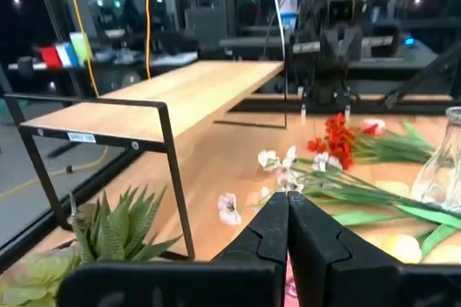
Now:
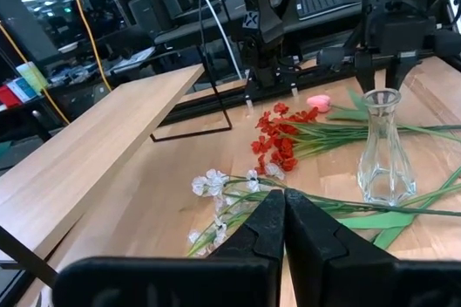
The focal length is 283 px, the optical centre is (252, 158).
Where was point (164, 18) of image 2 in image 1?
[231, 28]
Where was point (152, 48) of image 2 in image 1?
[196, 52]
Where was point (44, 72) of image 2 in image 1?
[91, 46]
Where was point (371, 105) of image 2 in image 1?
[458, 115]
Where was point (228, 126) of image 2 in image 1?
[284, 125]
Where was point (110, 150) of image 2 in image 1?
[216, 96]
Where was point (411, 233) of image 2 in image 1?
out of view
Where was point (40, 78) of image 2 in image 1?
[88, 50]
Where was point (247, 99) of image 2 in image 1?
[303, 109]
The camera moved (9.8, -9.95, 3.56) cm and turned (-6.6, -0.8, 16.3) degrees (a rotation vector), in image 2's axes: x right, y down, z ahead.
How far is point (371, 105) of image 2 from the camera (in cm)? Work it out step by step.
In image 1: (458, 115)
Lens distortion: small
With the camera's turn undone = (458, 115) rotated by (6.6, 0.8, -16.3) degrees = (446, 21)
Shift in y = 21 - 105 = -84 px
Pixels from centre = 21 - 158 = -137 px
Depth = (focal length * move down - pixels from centre * move ahead) / shift = (283 * (-9.95) - (-137) * 3.56) / (-84) = (-2815.85 - (-487.72)) / (-84) = -2328.13 / (-84) = 27.7 cm
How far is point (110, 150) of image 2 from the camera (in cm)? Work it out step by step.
In image 1: (216, 96)
Lens distortion: small
With the camera's turn undone = (216, 96) rotated by (6.6, 0.8, -16.3) degrees = (198, 74)
Shift in x = 198 - 110 = 88 px
Pixels from centre = 198 - 252 = -54 px
Depth = (focal length * move right - pixels from centre * move ahead) / shift = (283 * 9.8 - (-54) * 3.56) / 88 = (2773.4 - (-192.24)) / 88 = 2965.64 / 88 = 33.7 cm
